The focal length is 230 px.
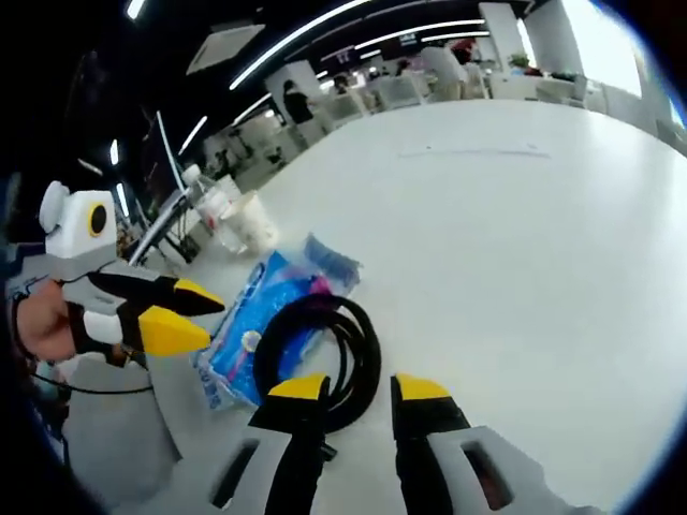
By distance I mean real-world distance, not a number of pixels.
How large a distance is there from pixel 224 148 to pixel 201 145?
0.55 m

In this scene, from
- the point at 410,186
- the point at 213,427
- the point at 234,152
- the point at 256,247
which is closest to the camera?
the point at 213,427

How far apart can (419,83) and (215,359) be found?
280.9 cm

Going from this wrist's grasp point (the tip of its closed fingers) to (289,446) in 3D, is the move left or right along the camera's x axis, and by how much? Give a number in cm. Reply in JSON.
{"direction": "left", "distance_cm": 3.0}

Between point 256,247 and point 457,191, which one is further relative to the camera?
point 256,247

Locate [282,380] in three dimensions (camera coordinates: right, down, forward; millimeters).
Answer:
(-57, 91, 160)

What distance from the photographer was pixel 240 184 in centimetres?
377.8

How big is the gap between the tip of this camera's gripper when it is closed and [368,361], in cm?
1.3

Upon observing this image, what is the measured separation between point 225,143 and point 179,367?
4.95 m

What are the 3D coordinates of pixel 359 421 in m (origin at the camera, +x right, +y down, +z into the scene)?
(0.003, 0.101, 0.125)

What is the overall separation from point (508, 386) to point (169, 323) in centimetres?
20.1

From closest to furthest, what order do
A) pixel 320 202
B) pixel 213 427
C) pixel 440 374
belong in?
pixel 440 374, pixel 213 427, pixel 320 202

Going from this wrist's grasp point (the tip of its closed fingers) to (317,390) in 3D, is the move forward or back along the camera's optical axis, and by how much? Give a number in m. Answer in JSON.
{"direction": "back", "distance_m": 0.042}

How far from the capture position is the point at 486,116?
426 millimetres

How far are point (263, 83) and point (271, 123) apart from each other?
94.8 centimetres

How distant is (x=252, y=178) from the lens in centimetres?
380.5

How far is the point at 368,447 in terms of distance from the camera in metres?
0.11

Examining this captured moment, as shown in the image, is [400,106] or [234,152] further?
[234,152]

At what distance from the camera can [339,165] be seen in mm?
474

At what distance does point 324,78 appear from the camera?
275.2 cm

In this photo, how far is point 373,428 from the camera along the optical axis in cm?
11.8

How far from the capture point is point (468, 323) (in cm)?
14.2

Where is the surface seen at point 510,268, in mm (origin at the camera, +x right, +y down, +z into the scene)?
(127, 1, 154)

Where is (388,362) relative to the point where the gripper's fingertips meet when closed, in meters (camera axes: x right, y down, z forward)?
(0.012, 0.011, 0.020)

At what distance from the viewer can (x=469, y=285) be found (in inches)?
6.34

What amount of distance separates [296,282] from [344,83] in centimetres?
287.7

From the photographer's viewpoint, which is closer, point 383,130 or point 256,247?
point 256,247
